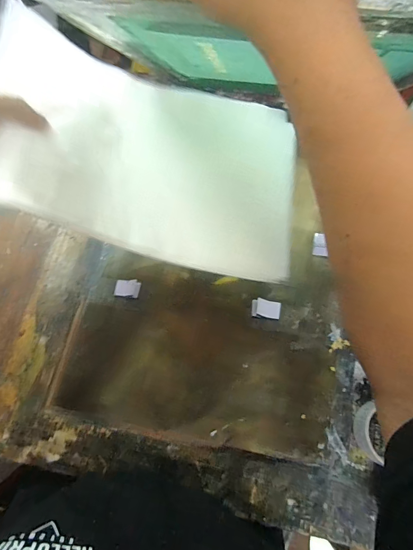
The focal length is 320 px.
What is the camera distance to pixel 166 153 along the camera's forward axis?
0.46 metres

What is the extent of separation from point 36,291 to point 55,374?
145mm

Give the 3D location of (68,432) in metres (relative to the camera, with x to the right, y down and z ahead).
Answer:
(-0.199, 0.228, 0.459)

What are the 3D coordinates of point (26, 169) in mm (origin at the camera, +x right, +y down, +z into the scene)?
(-182, -107, 334)

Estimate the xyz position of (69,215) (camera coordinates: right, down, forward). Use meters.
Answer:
(-0.148, -0.064, 0.352)

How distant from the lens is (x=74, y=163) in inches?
14.72

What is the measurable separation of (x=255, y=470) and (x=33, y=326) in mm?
401

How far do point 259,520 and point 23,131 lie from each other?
1.771ft

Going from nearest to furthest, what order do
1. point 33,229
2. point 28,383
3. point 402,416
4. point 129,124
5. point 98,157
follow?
point 402,416 → point 98,157 → point 129,124 → point 28,383 → point 33,229

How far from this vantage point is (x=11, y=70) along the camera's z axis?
0.37m

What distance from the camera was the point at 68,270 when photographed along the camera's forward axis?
21.68 inches

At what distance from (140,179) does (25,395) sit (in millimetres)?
361

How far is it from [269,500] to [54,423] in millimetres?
319

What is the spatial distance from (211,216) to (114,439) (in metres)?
0.34

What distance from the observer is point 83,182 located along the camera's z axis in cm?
37.6

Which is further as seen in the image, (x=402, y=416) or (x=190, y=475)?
(x=190, y=475)

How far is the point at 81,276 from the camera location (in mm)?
546

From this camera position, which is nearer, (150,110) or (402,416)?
(402,416)

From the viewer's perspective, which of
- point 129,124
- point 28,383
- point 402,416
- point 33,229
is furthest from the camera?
point 33,229

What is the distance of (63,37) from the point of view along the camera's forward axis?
41.5cm

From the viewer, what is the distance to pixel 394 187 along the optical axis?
0.551 ft

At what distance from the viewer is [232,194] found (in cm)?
47.1

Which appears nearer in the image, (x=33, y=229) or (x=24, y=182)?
(x=24, y=182)
